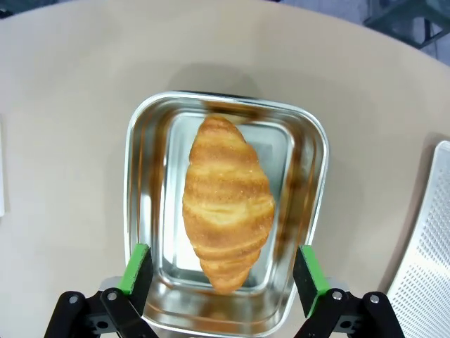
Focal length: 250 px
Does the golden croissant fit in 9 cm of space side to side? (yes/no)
Yes
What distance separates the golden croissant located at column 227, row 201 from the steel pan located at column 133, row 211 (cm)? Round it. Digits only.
7
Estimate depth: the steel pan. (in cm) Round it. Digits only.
17
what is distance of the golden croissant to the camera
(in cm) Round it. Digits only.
17
